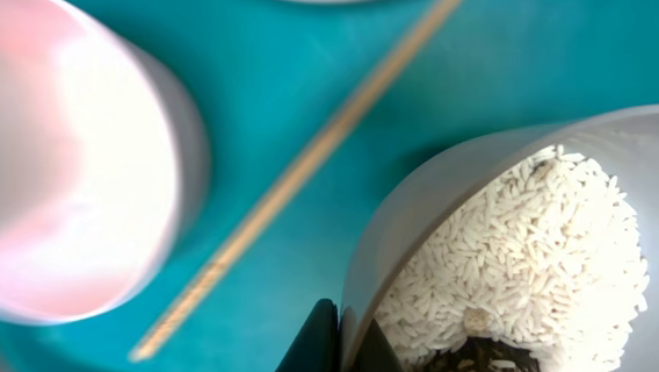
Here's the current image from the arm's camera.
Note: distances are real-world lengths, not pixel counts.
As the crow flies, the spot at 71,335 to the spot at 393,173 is 7.8in.
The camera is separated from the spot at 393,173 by 6.6in.
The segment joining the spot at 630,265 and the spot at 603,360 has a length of 1.4in.
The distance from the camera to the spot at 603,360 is 5.3in.
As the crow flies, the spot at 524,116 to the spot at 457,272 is 2.9in.
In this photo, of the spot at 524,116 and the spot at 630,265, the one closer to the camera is the spot at 630,265.
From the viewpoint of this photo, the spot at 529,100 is 6.0in away.
